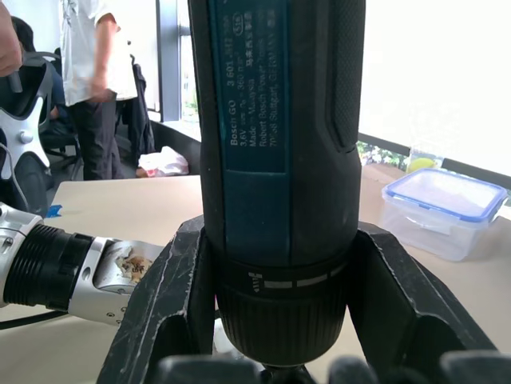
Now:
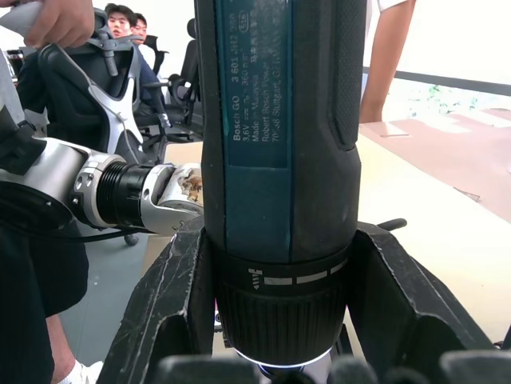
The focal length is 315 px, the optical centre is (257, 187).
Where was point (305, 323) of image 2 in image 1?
on the gripper
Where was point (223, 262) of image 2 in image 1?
on the gripper
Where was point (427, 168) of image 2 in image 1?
hidden
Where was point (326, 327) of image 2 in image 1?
on the gripper
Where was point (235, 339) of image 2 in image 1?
on the gripper
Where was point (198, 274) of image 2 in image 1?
on the gripper
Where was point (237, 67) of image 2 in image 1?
moved
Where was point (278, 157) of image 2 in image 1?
moved
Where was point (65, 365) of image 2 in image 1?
out of view
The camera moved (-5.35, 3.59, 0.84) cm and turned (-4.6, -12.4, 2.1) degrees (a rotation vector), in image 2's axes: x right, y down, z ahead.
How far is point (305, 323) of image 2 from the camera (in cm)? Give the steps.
Match in image 1: it moves with the camera, so can't triangulate
Depth by eye ≈ 7.7 cm
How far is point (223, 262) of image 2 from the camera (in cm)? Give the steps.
Match in image 1: it moves with the camera, so can't triangulate
Depth by eye ≈ 7.4 cm
